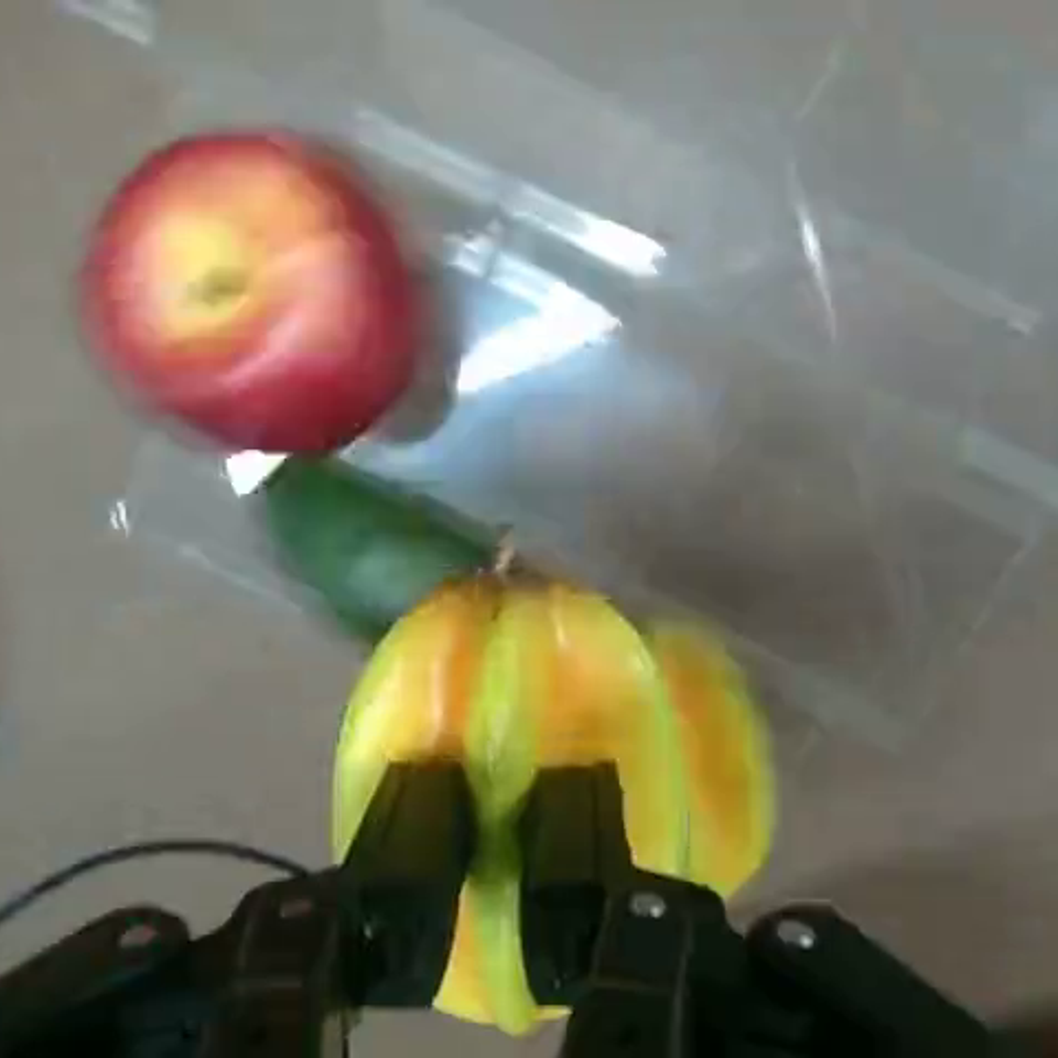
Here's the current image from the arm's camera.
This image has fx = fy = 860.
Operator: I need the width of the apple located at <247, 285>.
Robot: 0.075 meters
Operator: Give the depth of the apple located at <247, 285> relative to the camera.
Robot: 0.185 meters
